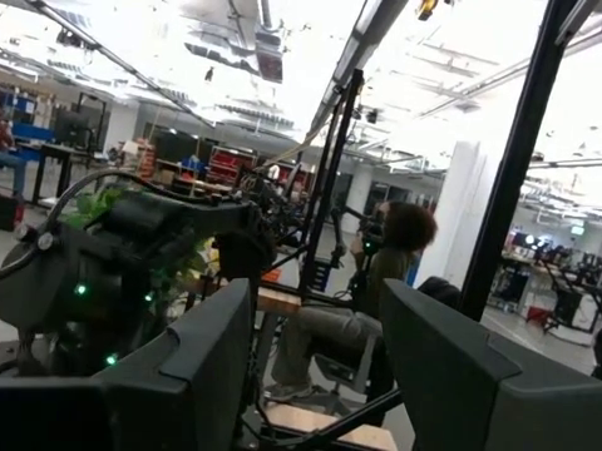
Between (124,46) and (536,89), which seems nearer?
(536,89)

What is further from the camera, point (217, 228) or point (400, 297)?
point (217, 228)

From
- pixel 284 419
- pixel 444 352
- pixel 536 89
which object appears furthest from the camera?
pixel 284 419

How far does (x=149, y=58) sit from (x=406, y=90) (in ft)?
10.921

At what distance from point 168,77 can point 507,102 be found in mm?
4138

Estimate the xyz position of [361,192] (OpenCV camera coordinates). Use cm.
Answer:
(80.5, -44.3, 546.9)

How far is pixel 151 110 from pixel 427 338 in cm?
585.2

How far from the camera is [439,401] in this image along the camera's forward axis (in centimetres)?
7.4

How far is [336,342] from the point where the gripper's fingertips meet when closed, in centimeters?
196.8

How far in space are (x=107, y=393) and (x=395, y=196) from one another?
5526 mm

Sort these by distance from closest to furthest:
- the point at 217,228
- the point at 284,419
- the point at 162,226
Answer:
the point at 162,226, the point at 217,228, the point at 284,419

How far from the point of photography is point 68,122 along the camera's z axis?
505.0 centimetres

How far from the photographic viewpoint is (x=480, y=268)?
69.3 centimetres

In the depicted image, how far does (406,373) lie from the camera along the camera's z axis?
0.284ft

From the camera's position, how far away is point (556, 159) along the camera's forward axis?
4964mm

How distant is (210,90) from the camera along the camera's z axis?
5.346 meters

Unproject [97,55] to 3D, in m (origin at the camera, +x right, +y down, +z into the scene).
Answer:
(-2.633, -2.195, 5.121)

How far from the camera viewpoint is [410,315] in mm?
84

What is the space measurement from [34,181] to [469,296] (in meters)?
5.679

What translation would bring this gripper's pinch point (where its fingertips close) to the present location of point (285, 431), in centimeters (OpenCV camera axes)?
(-3.6, 36.8, 64.7)

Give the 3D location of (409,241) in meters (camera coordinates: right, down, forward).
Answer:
(0.533, 0.078, 2.026)

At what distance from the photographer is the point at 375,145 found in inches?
209.80

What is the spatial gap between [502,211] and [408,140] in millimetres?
4789

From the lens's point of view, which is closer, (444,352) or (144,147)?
(444,352)

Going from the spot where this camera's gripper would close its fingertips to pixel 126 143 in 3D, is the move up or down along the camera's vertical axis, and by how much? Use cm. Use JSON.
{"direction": "up", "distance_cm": 111.1}

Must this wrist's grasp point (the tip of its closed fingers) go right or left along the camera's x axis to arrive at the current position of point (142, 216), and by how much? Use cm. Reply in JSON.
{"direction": "left", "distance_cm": 13.0}

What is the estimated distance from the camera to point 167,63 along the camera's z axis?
5.263m
